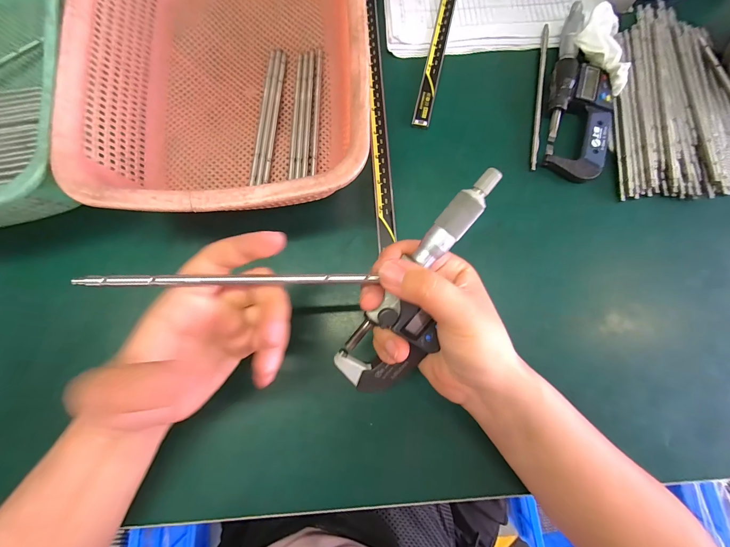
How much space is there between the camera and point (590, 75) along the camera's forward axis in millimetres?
284

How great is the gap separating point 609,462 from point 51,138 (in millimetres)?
421

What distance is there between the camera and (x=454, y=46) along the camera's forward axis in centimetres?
31.3

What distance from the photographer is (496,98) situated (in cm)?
30.8

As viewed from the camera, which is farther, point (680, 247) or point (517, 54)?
point (517, 54)

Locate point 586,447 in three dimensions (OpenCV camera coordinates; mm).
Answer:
(132, 104, 184)

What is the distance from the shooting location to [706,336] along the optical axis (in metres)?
0.25

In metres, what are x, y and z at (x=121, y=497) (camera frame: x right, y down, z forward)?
(-0.162, 0.149, 0.207)

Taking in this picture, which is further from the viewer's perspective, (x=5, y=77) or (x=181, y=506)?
(x=5, y=77)

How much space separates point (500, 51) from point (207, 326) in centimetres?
36.7

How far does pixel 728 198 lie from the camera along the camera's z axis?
0.27 metres

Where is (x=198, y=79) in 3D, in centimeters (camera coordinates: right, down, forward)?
(-16.3, -19.1, 30.4)

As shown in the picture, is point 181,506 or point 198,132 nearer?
point 181,506

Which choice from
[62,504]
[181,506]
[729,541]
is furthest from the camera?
[729,541]

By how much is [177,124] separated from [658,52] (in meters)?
0.45

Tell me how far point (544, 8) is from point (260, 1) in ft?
0.95

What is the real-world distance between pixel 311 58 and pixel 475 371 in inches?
12.47

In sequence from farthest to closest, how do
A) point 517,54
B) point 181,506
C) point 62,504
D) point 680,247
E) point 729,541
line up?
point 729,541 → point 517,54 → point 680,247 → point 181,506 → point 62,504

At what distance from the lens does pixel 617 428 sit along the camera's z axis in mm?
231

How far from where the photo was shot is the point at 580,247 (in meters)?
0.27

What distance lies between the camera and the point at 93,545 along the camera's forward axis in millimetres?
206

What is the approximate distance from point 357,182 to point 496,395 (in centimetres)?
20.4

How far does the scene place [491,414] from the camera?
191 millimetres
